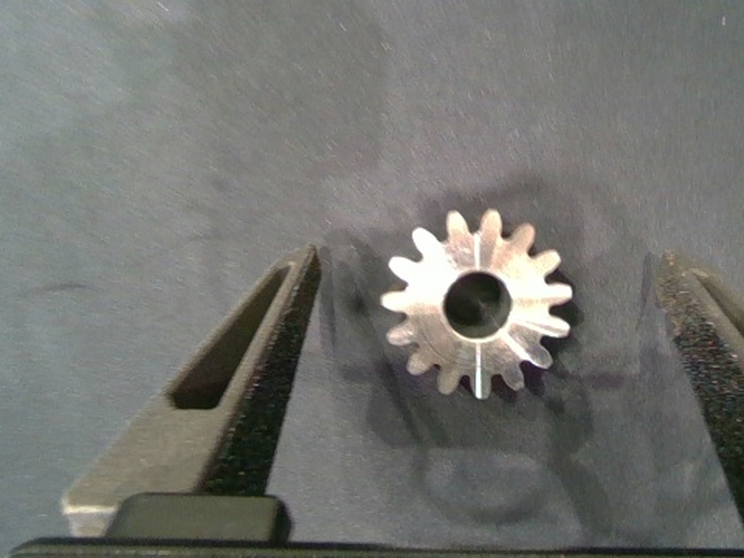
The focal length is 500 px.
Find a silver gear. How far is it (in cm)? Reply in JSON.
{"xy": [475, 301], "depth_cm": 12.7}
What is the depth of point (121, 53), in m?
0.132
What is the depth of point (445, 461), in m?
0.142
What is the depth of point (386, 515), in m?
0.143
